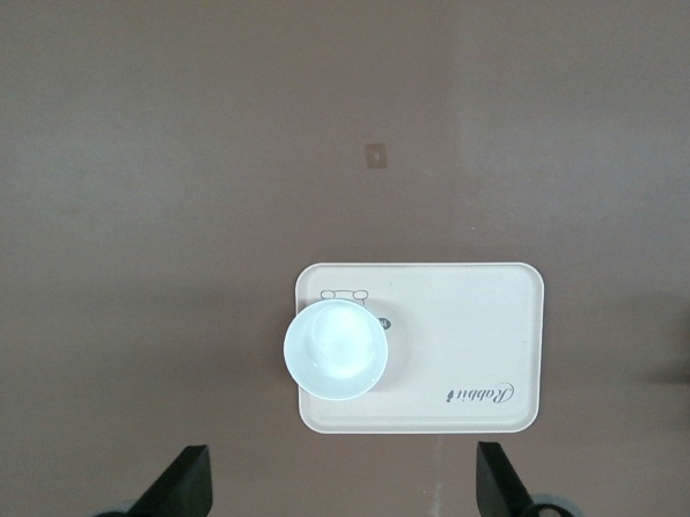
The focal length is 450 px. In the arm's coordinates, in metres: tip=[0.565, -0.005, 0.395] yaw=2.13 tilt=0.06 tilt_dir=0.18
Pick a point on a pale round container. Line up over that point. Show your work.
Pale round container: at (336, 346)
Where the gripper would land: (373, 286)
Error right in the image ≈ -0.046 m
Error up in the image ≈ -0.072 m
Image right, in the arm's axes = (cos(yaw), sin(yaw)) = (cos(2.13), sin(2.13)) = (-0.531, 0.848)
Image up, in the arm's axes = (-sin(yaw), cos(yaw)) = (-0.848, -0.531)
Move = error right × image right + error up × image up = -0.046 × (-0.531, 0.848) + (-0.072) × (-0.848, -0.531) = (0.085, -0.001) m
New position = tip + move = (0.565, -0.005) + (0.085, -0.001) = (0.650, -0.006) m
Distance to move = √(0.085² + (-0.001)²) = 0.085 m
Lined up before the move (within 0.02 m)? 0.085 ≥ 0.02, so no
